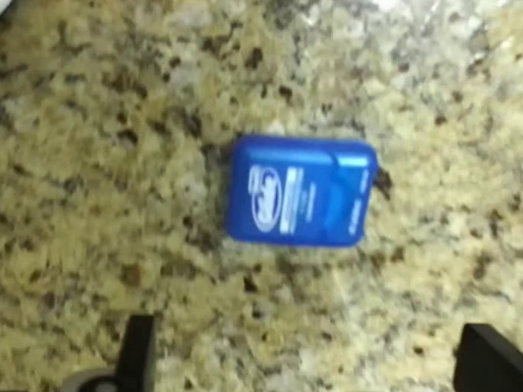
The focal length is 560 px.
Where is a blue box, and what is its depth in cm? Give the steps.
Position in the image: (301, 178)
Endpoints: (230, 187), (369, 195)
Apparent size = sqrt((369 - 230)^2 + (195 - 187)^2) = 139 px
Real size ≈ 4.6 cm
Distance from the camera = focal length * real size / apparent size = 560 * 4.6 / 139 = 18.5 cm
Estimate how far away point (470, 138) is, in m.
0.197
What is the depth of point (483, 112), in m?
0.192
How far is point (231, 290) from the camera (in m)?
0.230
